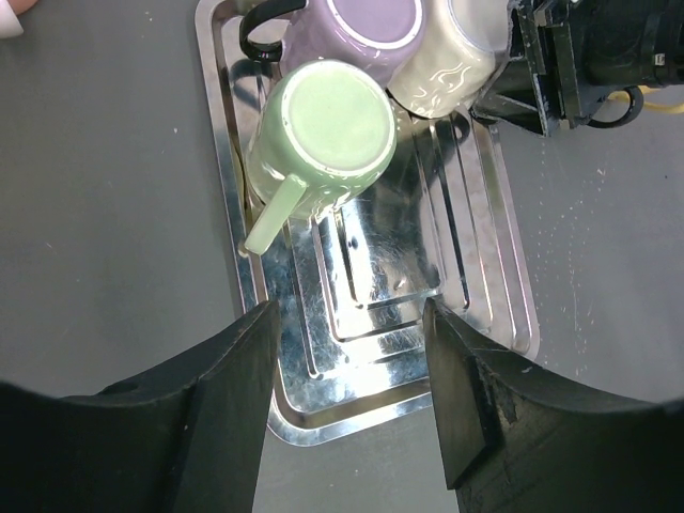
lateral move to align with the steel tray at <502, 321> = 14.1 centimetres to the right
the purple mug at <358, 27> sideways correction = 0.4 centimetres to the right
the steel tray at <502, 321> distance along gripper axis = 12.1 centimetres
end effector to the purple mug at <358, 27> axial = 19.6 centimetres
